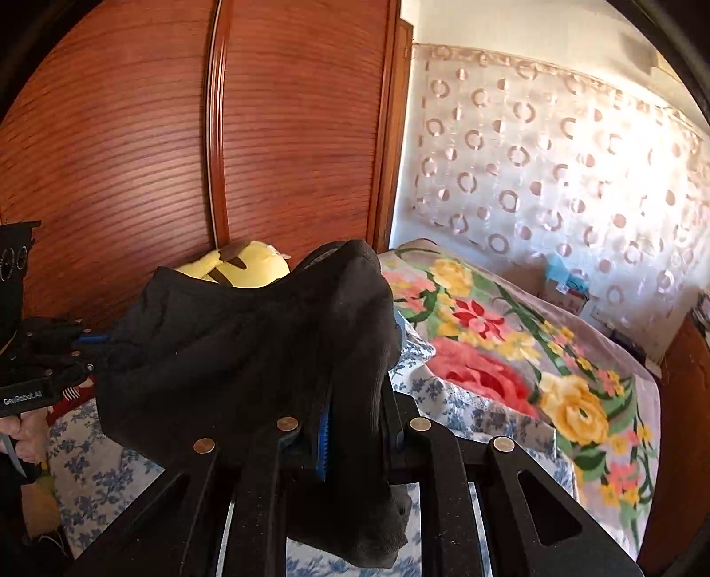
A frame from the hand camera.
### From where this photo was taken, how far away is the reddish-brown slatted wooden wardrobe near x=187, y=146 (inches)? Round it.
around 22 in

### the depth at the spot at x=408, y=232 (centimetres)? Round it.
around 219 cm

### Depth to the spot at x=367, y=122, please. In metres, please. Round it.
around 0.93 m

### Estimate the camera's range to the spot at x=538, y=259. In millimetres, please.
around 1518 mm

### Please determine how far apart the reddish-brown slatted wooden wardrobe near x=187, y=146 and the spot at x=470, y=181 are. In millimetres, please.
around 1731 mm

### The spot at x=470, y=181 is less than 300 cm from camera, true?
yep

